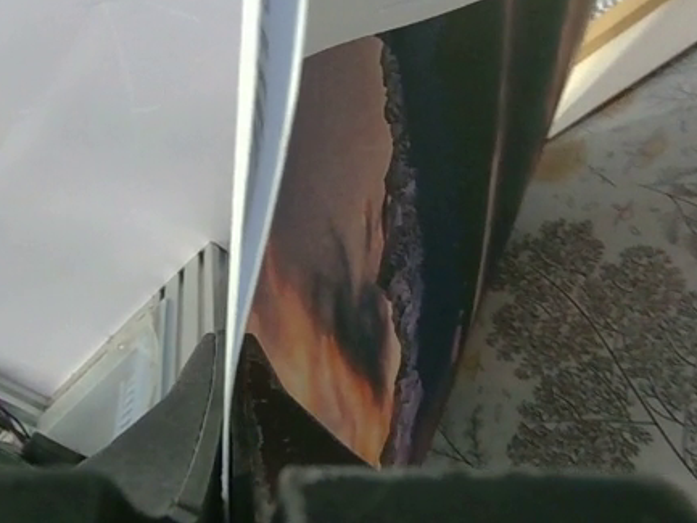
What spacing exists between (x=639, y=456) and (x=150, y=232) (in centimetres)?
47.1

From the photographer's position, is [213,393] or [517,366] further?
[517,366]

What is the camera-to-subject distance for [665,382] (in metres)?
0.281

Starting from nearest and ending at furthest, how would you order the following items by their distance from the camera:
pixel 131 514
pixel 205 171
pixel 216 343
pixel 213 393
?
pixel 131 514 < pixel 213 393 < pixel 216 343 < pixel 205 171

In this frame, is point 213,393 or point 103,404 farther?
point 103,404

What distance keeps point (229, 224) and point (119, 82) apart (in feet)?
0.542

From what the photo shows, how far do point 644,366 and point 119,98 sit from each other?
1.412 ft

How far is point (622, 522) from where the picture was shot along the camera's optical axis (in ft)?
0.111

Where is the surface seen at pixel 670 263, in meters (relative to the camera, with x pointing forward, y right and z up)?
(0.308, 0.129, -0.001)

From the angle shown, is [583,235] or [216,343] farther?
[583,235]

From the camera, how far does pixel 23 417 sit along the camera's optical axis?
70.4cm

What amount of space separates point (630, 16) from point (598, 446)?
0.236 meters

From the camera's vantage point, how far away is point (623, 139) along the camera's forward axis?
0.363 m

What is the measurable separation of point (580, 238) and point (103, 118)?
38.8 cm

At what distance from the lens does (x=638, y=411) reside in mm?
282

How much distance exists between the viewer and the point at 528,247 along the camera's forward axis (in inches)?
14.42

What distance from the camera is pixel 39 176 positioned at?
22.65 inches

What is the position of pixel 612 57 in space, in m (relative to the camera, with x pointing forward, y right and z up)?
(0.401, 0.139, 0.110)

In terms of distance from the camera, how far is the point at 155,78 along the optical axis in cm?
54.2

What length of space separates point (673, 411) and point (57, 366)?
621 mm

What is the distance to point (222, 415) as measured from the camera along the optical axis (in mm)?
94

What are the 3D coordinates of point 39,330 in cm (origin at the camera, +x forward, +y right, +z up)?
(68.1, -32.0, -7.2)

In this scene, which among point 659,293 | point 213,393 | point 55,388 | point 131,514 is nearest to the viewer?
point 131,514
